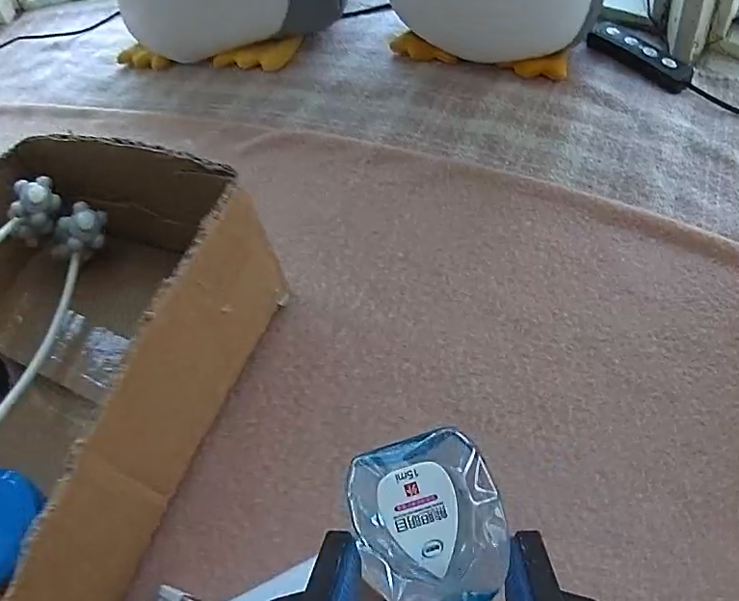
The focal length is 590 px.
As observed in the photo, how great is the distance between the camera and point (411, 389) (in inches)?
8.34

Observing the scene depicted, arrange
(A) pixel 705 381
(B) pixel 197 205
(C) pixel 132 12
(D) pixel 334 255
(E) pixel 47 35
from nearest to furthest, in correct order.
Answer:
(A) pixel 705 381, (B) pixel 197 205, (D) pixel 334 255, (C) pixel 132 12, (E) pixel 47 35

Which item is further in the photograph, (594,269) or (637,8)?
(637,8)

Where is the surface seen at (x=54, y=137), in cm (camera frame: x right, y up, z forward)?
(-14.5, 7.9, 24.1)

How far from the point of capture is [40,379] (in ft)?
0.78

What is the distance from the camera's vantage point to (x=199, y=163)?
0.661 feet

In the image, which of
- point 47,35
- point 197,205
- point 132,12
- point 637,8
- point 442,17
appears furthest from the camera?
point 47,35

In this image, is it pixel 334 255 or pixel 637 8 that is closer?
pixel 334 255

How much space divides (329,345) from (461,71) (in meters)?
0.19

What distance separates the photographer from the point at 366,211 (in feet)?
0.87

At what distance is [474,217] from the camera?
25.3 cm

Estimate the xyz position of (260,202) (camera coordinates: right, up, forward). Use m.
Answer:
(-0.052, 0.047, 0.280)

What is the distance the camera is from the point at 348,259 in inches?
9.87

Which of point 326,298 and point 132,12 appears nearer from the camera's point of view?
point 326,298

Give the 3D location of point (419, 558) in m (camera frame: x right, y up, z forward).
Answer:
(0.009, -0.048, 0.105)

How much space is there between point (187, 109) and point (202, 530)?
0.834 feet

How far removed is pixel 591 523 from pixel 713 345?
8.8cm

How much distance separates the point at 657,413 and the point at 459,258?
0.10 meters

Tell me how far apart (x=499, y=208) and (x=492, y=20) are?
0.383 ft

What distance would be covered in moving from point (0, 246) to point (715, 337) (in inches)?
13.12

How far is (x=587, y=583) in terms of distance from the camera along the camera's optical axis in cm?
16.3

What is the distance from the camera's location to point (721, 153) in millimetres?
262

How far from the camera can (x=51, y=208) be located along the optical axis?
0.24m
